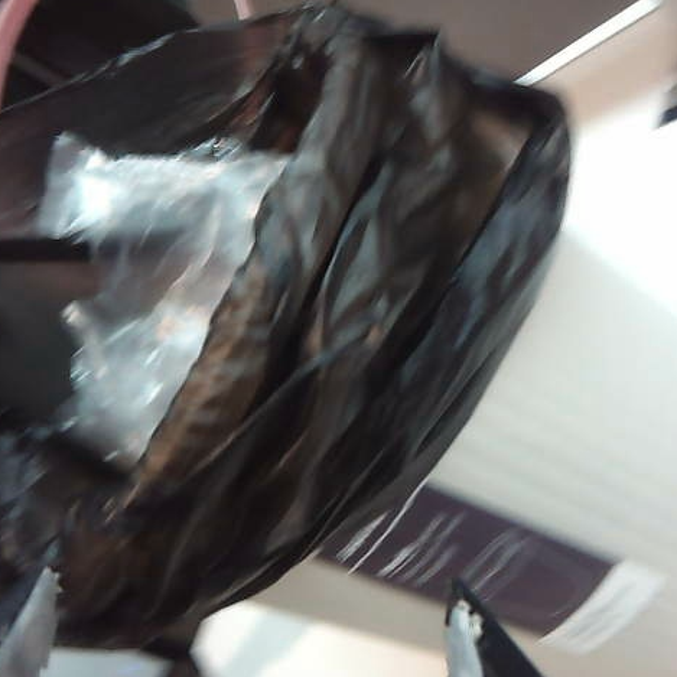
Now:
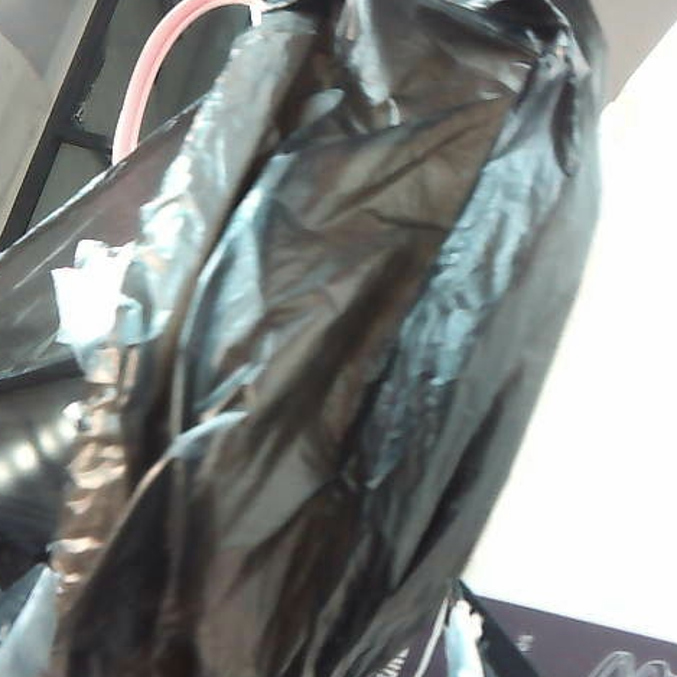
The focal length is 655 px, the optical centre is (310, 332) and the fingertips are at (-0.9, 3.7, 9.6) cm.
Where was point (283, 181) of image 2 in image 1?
[392, 187]
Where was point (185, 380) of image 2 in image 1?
[324, 313]
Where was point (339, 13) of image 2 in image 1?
[410, 60]
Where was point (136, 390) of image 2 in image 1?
[283, 315]
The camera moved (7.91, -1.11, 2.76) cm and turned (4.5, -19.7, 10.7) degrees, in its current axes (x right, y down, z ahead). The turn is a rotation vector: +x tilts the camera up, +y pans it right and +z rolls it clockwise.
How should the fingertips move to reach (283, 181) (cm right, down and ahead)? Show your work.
In image 1: (392, 187)
Lens distortion: small
With the camera's turn undone = (392, 187) rotated by (-4.5, 19.7, -10.7) degrees = (609, 192)
Parallax in x = 609 − 283 = 326 px
Pixels from centre = 609 − 310 = 299 px
Depth = (focal length × move right − pixels from centre × move ahead) / parallax = (655 × 7.91 − 299 × 2.76) / 326 = (5181.05 − 825.24) / 326 = 4355.81 / 326 = 13.4 cm
Right of the camera = (x − centre x) × depth / focal length = (283 − 310) × 13.4 / 655 = -0.6 cm
Down from the camera = (y − centre y) × depth / focal length = (181 − 332) × 13.4 / 655 = -3.1 cm
From the fingertips = (right, down, depth) − fingertips = (-0.6, -3.1, 13.4) − (-0.9, 3.7, 9.6) = (0.3, -6.8, 3.8) cm
Would closing now pinch that exact spot? no
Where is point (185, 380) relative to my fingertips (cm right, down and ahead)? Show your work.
In image 1: (324, 313)
Lens distortion: small
With the camera's turn undone = (324, 313) rotated by (-4.5, 19.7, -10.7) degrees = (560, 341)
Parallax in x = 560 − 185 = 375 px
Pixels from centre = 560 − 310 = 250 px
Depth = (focal length × move right − pixels from centre × move ahead) / parallax = (655 × 7.91 − 250 × 2.76) / 375 = (5181.05 − 690) / 375 = 4491.05 / 375 = 12.0 cm
Right of the camera = (x − centre x) × depth / focal length = (185 − 310) × 12.0 / 655 = -2.3 cm
Down from the camera = (y − centre y) × depth / focal length = (380 − 332) × 12.0 / 655 = 0.9 cm
From the fingertips = (right, down, depth) − fingertips = (-2.3, 0.9, 12.0) − (-0.9, 3.7, 9.6) = (-1.4, -2.8, 2.4) cm
Would closing now pinch that exact spot? no
